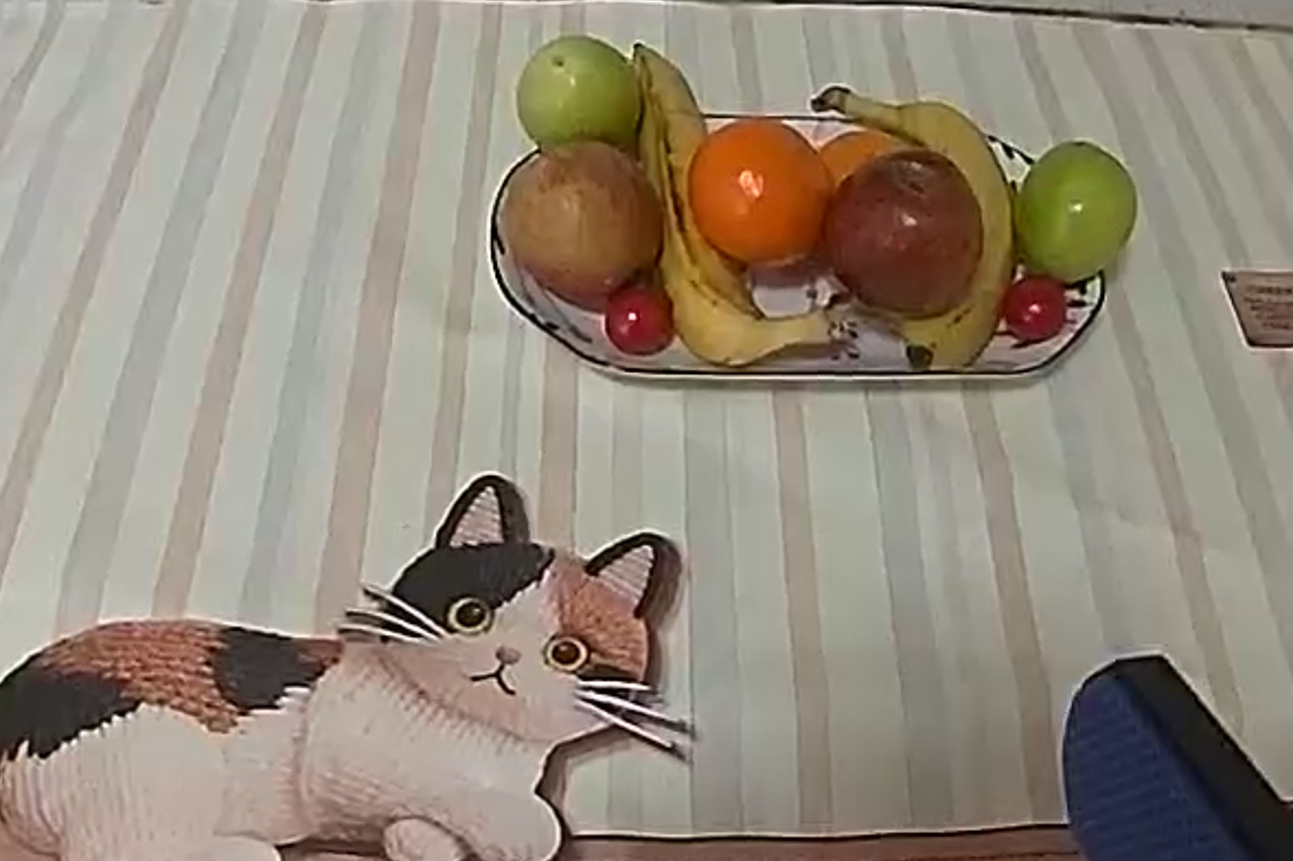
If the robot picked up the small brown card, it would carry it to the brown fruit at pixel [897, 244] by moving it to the left in the frame.
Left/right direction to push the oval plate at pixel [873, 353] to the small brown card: right.
